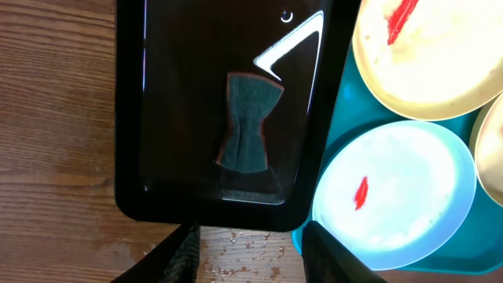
How far across, left or right, is the tray at (470, 254) from the jaws (mm)?
Answer: right by 293
How far vertically does the tray at (470, 254) sit from the gripper's forward line, in the gripper's own frame (mm)?
Answer: down by 213
How much farther forward along the tool axis is the tray at (470, 254) than the fingertips (mm)? Leave out the unit.
Answer: 169
